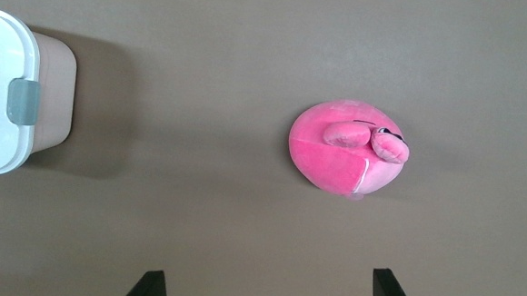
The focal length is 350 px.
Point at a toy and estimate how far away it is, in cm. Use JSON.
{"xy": [345, 146], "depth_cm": 47.8}
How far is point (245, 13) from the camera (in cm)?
61.1
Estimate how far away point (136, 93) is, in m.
0.64
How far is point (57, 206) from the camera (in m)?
0.68
